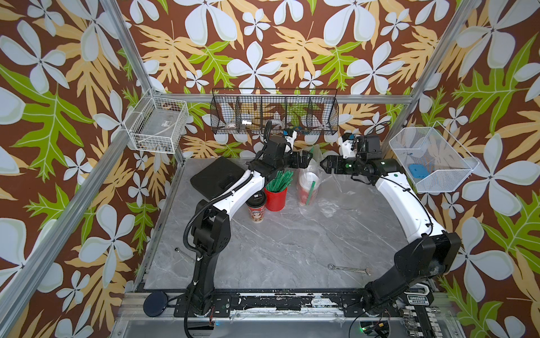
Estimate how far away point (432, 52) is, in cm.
81.6
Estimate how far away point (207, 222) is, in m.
0.567
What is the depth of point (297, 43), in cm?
78.7
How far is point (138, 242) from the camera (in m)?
0.869
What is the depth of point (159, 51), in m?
0.812
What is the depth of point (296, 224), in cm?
96.6
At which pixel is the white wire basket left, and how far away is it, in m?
(154, 124), 0.880 m
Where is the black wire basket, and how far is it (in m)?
(248, 111), 1.011 m
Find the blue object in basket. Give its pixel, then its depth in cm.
(419, 171), 81.5 cm
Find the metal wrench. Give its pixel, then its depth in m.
(331, 266), 0.849 m
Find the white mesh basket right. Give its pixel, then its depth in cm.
(431, 160), 85.2 cm
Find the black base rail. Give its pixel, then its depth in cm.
(230, 303), 75.9 cm
